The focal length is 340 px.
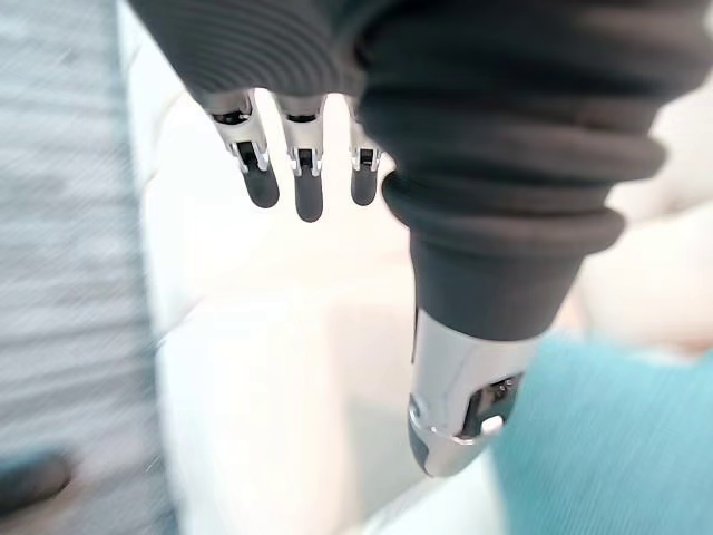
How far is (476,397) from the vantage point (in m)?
0.06

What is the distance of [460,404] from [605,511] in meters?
0.12

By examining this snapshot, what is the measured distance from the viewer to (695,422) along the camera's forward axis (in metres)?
0.11

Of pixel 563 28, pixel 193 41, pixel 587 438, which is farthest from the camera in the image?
pixel 587 438

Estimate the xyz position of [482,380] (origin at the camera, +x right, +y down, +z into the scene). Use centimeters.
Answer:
(2.1, 1.9, 6.1)

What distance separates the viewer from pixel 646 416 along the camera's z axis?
12.2 cm

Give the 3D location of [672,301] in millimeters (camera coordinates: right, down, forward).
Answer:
(463, 37, 508)

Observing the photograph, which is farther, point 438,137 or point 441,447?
point 441,447

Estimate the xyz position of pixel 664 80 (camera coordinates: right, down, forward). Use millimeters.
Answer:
(38, -25, 43)

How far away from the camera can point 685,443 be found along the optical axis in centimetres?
11.2

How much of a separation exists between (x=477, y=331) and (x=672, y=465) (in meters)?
0.12

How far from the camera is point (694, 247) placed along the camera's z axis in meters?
0.50

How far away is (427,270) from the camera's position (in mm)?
57

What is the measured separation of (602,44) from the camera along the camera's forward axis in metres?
0.04

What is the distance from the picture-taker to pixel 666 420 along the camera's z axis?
117 mm

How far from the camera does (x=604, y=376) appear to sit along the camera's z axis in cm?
13.4

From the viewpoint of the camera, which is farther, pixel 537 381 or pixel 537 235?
pixel 537 381

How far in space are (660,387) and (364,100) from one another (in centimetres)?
14.4

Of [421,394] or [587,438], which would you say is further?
[587,438]

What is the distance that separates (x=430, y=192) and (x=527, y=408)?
0.15m

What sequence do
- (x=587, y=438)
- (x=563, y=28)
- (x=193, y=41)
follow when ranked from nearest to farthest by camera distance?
(x=563, y=28)
(x=193, y=41)
(x=587, y=438)

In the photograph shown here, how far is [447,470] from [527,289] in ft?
0.18

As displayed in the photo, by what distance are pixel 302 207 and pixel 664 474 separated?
18.1cm
